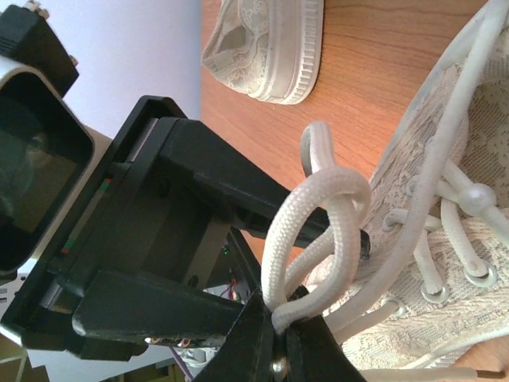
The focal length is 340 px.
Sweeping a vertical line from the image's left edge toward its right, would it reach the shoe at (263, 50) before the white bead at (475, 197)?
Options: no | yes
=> yes
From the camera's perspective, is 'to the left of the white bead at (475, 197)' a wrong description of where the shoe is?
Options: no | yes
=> no
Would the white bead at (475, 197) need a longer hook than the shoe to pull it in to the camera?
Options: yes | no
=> no
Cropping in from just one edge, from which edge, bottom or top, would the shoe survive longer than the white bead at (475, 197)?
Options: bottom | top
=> bottom
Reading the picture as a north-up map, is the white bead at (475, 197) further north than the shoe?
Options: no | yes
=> no
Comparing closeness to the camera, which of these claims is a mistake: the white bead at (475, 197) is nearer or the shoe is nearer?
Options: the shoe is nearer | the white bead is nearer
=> the shoe is nearer
